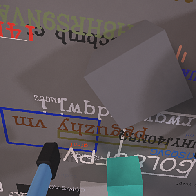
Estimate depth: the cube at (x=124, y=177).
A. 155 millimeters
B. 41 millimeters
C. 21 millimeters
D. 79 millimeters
A
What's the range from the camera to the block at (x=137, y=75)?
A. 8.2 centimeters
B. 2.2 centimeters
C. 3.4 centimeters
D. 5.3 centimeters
A
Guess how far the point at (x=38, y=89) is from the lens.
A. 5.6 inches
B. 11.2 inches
A
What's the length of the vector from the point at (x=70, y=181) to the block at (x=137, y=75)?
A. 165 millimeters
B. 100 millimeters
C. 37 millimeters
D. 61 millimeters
A
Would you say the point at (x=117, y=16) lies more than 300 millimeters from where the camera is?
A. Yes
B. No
B
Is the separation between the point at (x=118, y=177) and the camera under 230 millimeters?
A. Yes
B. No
A
